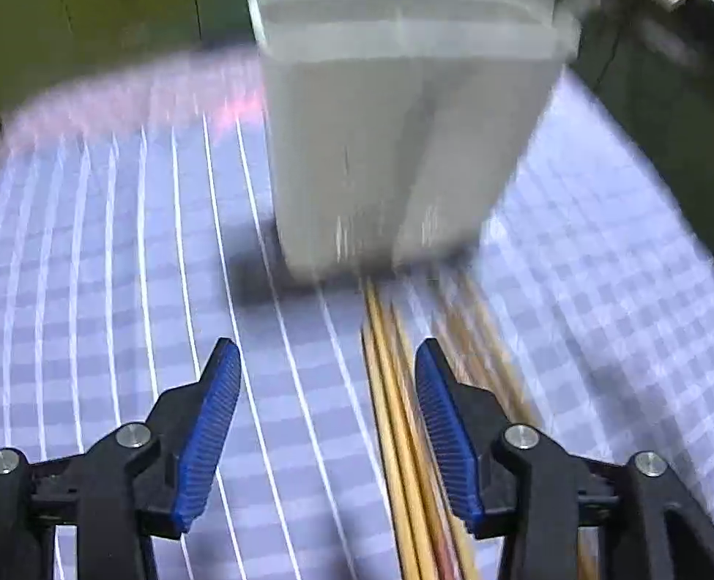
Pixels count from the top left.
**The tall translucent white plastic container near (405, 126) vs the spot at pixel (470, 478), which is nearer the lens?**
The spot at pixel (470, 478) is closest.

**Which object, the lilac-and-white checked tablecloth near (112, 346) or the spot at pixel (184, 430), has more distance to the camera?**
I'd go with the lilac-and-white checked tablecloth near (112, 346).

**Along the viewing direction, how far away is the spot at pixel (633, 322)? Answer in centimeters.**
It's 28.2 centimeters away.

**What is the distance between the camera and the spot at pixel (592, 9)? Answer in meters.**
About 0.632 meters.

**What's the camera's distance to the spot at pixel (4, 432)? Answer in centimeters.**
20.1 centimeters.

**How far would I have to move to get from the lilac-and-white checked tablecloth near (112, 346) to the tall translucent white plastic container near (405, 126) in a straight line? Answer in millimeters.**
Around 205 millimeters.

